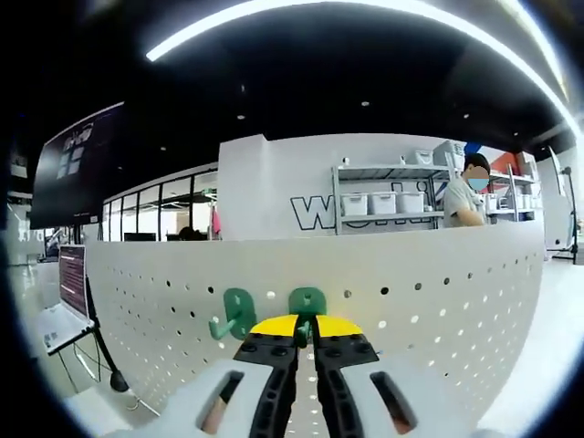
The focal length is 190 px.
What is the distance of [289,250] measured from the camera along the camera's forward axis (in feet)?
0.396

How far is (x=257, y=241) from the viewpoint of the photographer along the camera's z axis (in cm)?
12.4

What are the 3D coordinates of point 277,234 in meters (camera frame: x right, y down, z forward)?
(-0.340, 0.149, 2.631)

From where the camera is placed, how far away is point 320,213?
8.524 ft

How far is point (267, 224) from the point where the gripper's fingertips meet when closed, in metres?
2.546

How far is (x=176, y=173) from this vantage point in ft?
11.083

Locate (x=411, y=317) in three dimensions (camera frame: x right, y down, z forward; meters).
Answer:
(0.077, 0.065, 0.109)

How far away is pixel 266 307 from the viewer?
0.122 m

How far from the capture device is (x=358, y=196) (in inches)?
78.33

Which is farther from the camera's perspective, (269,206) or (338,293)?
(269,206)

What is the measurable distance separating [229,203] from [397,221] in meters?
2.328

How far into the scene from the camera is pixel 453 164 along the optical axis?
6.167 feet

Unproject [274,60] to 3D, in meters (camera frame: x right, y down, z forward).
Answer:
(-0.304, -1.742, 1.492)

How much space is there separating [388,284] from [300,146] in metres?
2.818

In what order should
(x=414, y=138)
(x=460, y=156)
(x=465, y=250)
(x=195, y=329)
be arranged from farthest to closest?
(x=414, y=138) > (x=460, y=156) > (x=195, y=329) > (x=465, y=250)

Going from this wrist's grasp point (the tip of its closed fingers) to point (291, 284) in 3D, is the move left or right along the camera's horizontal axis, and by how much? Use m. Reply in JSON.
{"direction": "left", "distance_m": 0.018}

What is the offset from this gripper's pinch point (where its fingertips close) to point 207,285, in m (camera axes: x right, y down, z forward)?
(-0.083, -0.009, 0.001)

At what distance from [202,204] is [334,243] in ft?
12.680

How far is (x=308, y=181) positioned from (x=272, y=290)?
2.579 metres

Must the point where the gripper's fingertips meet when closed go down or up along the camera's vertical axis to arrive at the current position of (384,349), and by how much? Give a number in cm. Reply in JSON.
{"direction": "down", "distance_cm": 3.6}

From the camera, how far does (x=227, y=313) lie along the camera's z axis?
0.125 metres

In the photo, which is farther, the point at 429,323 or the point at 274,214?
the point at 274,214

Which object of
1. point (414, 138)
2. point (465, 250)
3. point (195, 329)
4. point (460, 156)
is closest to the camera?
point (465, 250)

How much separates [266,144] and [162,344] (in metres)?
2.946

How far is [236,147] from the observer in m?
2.655

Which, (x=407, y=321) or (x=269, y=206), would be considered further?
(x=269, y=206)

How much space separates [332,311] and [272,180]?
8.876ft
